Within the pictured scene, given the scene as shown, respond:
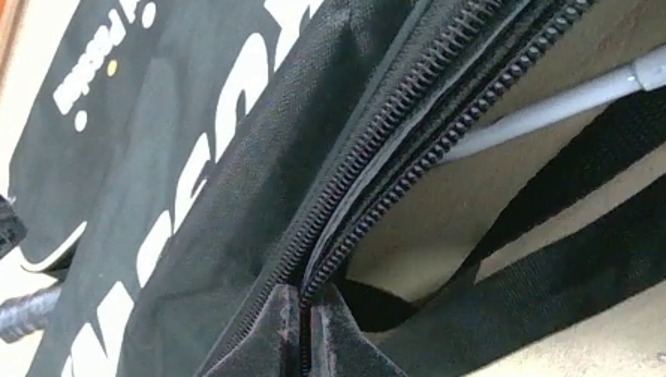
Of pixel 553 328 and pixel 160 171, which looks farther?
pixel 160 171

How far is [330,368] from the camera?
0.092 m

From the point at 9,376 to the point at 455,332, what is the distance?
14.89 inches

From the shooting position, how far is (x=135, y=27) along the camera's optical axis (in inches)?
12.89

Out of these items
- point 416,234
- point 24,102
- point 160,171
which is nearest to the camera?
point 416,234

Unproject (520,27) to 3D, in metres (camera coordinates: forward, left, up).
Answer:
(0.106, -0.030, 0.026)

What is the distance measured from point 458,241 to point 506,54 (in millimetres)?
106

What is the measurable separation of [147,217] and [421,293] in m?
0.129

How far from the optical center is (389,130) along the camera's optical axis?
0.387ft

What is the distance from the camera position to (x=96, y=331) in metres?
0.300

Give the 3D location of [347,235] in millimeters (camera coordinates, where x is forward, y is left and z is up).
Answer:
(130, -3, -10)

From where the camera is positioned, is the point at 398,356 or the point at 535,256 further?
the point at 398,356

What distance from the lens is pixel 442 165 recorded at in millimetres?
214

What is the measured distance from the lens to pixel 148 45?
316mm

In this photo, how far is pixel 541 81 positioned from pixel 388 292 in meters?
0.084

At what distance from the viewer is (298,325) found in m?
0.114

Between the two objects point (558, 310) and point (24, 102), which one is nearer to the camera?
point (558, 310)

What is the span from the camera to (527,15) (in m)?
0.105

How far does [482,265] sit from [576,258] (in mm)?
31

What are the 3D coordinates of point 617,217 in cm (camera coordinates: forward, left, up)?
(17.2, -7.5, -0.8)

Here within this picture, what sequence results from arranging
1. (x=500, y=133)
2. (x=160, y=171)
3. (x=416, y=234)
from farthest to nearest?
(x=160, y=171) > (x=416, y=234) > (x=500, y=133)

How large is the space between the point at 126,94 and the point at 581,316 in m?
0.242

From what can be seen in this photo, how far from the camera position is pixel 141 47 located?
321 mm
